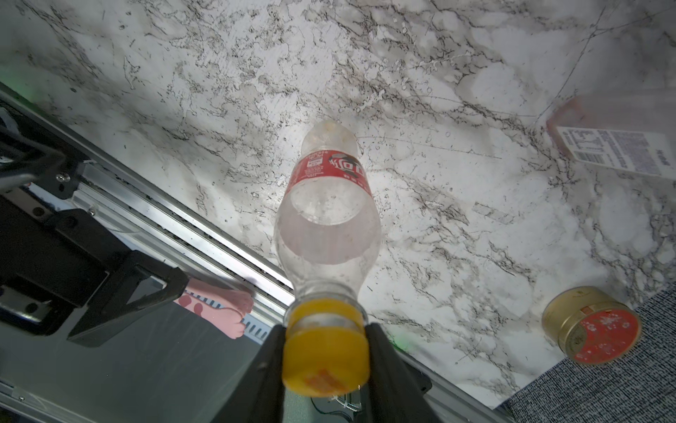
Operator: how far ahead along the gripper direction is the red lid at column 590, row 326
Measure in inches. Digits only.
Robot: 6.1
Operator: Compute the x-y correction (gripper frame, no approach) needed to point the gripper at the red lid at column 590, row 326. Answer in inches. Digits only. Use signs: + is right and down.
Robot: [13.7, 7.4]
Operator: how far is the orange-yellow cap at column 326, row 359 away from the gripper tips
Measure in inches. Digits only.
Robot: 1.1
